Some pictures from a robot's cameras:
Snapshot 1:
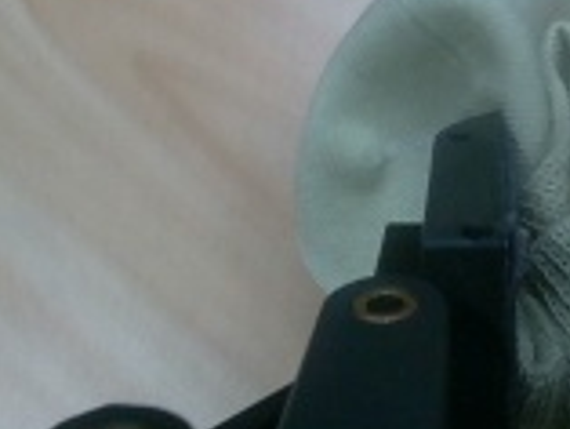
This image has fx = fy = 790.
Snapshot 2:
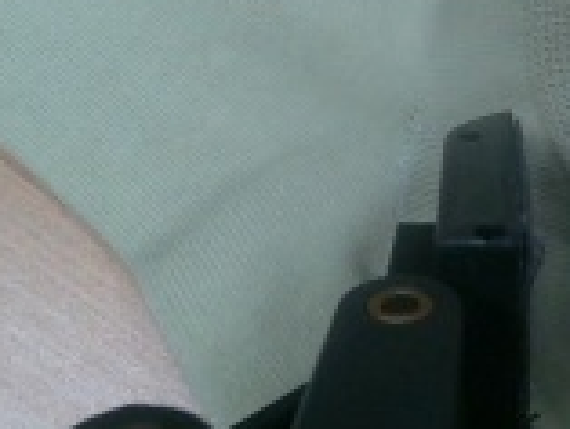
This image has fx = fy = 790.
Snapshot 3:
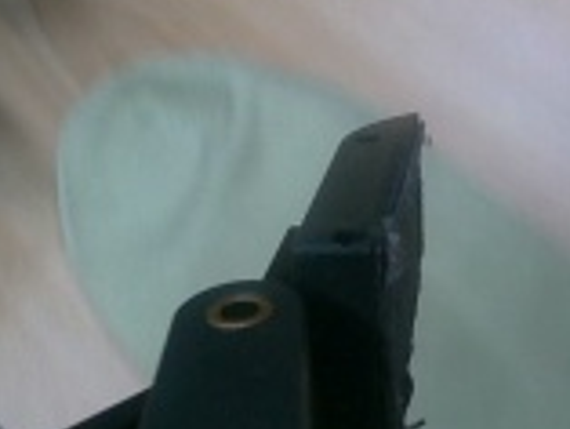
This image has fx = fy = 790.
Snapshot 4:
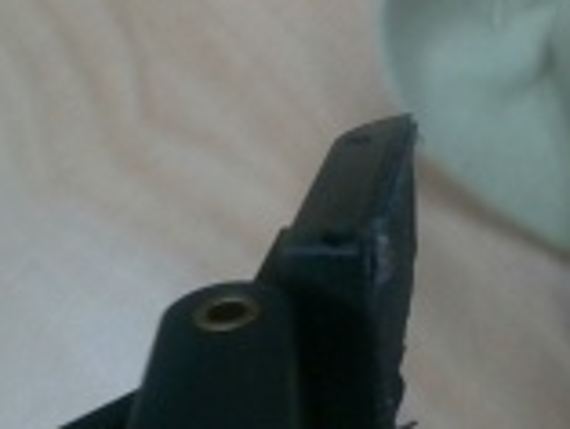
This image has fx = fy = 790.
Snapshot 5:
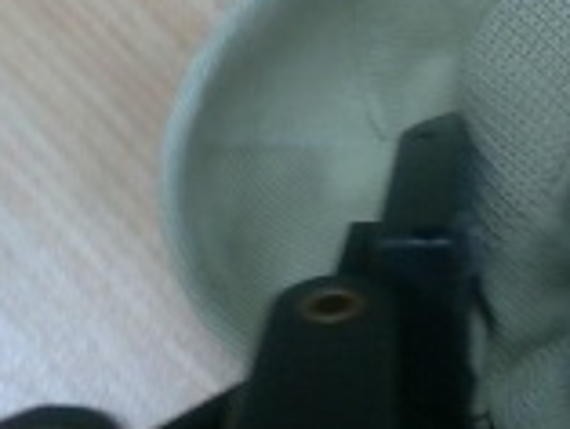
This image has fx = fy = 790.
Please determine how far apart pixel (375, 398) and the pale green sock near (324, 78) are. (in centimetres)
4.6
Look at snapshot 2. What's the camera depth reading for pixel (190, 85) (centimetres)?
10.9
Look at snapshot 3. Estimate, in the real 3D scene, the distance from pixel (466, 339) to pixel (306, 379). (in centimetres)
9.9
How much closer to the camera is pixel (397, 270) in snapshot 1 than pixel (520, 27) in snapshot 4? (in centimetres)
8.5
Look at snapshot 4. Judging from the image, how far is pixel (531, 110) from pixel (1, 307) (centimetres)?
12.5
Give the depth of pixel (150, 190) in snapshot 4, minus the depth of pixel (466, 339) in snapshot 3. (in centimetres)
3.3
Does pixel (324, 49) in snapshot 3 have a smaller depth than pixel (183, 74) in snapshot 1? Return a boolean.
False
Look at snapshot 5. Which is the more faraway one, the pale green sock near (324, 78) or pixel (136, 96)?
pixel (136, 96)
